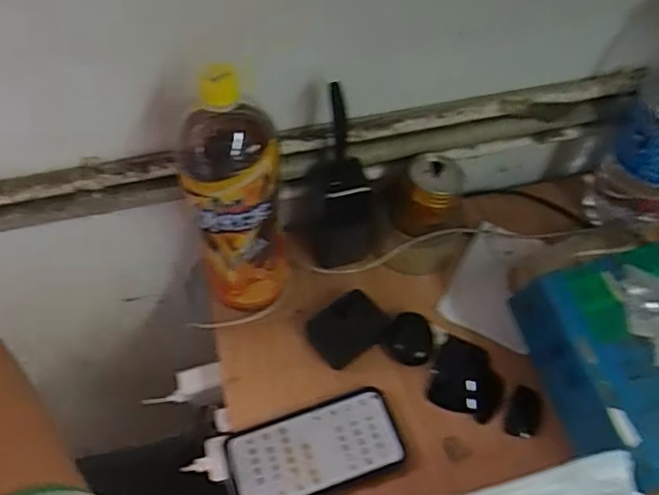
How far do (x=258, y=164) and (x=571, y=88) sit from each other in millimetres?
382

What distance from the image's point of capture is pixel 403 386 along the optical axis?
1.948 feet

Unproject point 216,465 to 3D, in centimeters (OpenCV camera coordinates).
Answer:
(-12.1, 23.4, 62.2)

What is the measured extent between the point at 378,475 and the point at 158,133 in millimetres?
383

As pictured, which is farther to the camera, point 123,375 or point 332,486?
point 123,375

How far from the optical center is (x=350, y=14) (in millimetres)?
453

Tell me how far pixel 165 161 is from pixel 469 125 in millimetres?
324

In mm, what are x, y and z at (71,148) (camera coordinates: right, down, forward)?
(-251, -96, 562)

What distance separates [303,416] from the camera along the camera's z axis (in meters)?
0.565

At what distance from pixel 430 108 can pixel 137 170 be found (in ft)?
1.009

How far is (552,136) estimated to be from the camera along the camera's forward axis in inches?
27.09

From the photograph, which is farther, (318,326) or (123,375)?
(123,375)

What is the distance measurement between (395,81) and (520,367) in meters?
0.325

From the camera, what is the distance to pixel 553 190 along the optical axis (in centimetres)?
76.3

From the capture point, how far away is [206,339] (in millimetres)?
891

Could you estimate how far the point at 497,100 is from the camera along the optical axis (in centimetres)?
62.9

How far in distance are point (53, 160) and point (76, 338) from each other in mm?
317

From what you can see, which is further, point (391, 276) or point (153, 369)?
point (153, 369)

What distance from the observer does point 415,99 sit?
0.629m

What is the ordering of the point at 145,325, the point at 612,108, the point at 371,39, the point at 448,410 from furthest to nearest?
the point at 145,325, the point at 612,108, the point at 448,410, the point at 371,39

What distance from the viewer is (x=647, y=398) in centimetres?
48.2

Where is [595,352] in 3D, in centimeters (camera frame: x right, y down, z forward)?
(22.7, 9.0, 49.5)

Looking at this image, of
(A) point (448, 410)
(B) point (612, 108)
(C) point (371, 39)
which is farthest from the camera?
(B) point (612, 108)
